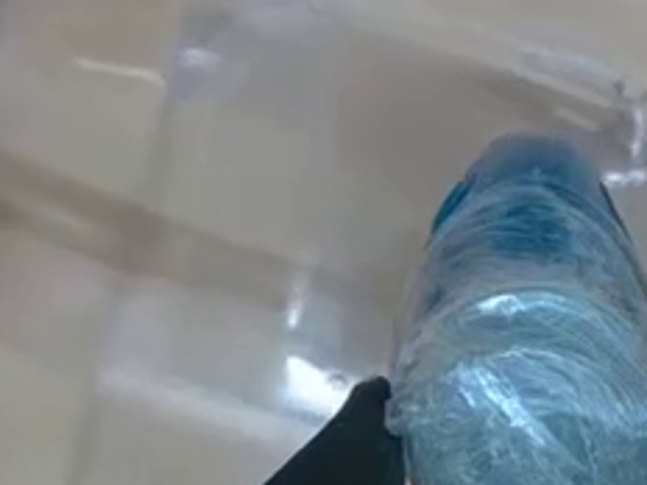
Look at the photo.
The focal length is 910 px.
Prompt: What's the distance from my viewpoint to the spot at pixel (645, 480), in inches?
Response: 3.4in

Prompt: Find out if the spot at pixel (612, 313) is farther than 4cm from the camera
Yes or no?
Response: yes

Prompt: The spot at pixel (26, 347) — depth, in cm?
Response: 30.5cm

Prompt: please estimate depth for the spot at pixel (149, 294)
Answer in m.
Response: 0.297m

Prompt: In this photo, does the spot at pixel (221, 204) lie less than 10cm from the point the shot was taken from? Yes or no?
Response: no

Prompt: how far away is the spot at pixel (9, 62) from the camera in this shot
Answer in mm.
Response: 304mm

